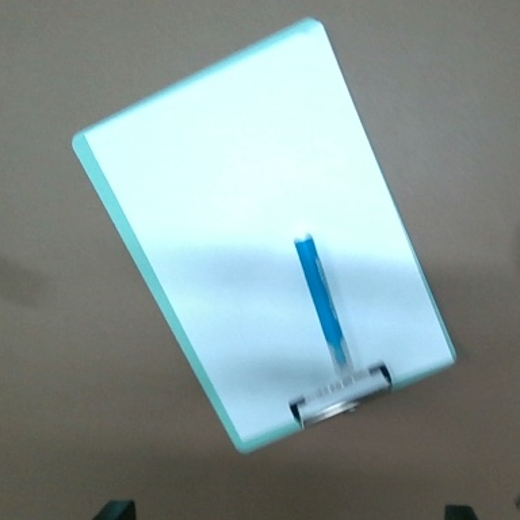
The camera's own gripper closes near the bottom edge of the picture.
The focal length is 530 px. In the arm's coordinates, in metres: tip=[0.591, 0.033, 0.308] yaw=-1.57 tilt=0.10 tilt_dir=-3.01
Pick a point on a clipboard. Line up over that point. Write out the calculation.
Clipboard: at (259, 230)
Going straight down, the gripper lands at: (308, 321)
Offset right in the picture ≈ -0.040 m
Offset up in the picture ≈ 0.079 m
Picture right, in the arm's axes = (cos(yaw), sin(yaw)) = (cos(-1.57), sin(-1.57)) = (0.001, -1.000)
Picture up, in the arm's axes = (-sin(yaw), cos(yaw)) = (1.000, 0.001)
Move = offset right · picture right + offset up · picture up = -0.040 · (0.001, -1.000) + 0.079 · (1.000, 0.001) = (0.079, 0.040) m
Target = tip + move = (0.591, 0.033) + (0.079, 0.040) = (0.670, 0.073) m
Distance to move = √(0.079² + 0.040²) = 0.089 m
Lined up before moving (within 0.02 m)? 0.089 ≥ 0.02, so no
